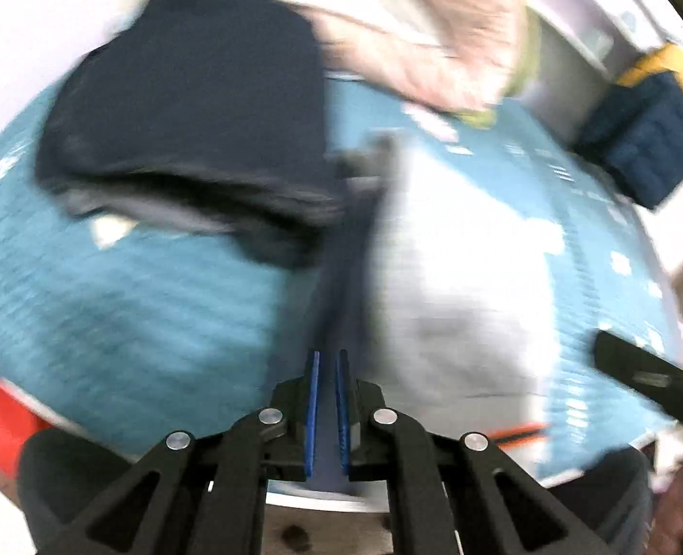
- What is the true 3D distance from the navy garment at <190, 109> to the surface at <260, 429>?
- About 19.8 cm
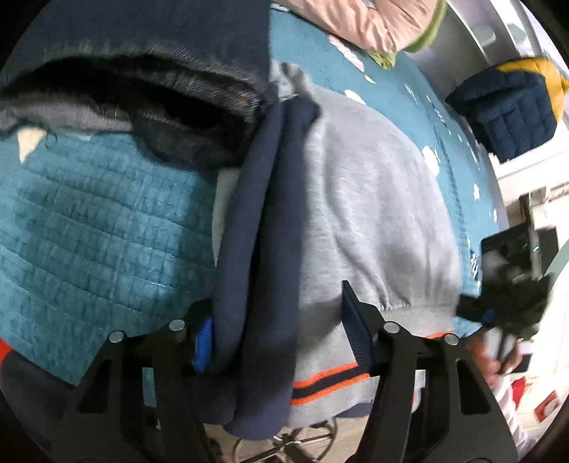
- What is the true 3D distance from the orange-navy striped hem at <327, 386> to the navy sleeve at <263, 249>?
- About 10.4 cm
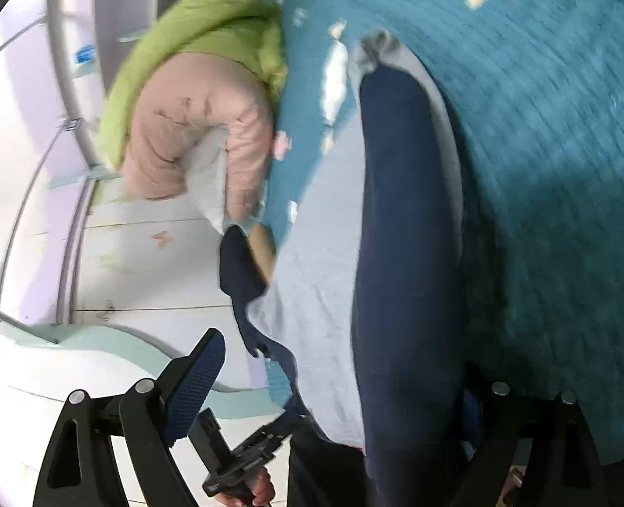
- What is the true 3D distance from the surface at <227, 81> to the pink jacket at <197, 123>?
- About 11.2 cm
